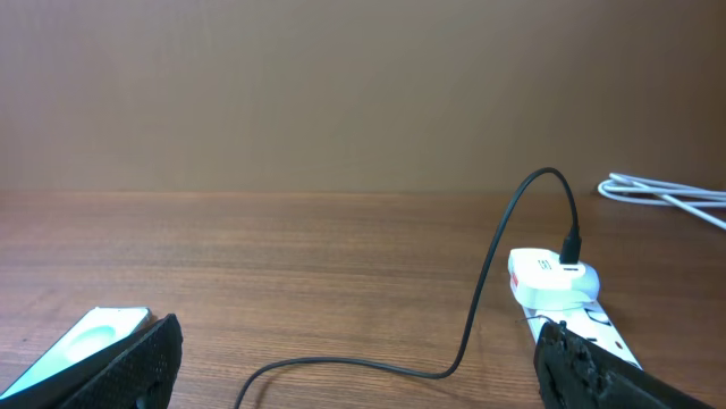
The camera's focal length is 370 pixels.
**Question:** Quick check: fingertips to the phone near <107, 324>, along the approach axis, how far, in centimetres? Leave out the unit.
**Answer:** 20.4

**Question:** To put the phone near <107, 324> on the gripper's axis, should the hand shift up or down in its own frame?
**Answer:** down

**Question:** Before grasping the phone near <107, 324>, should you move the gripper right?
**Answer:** No

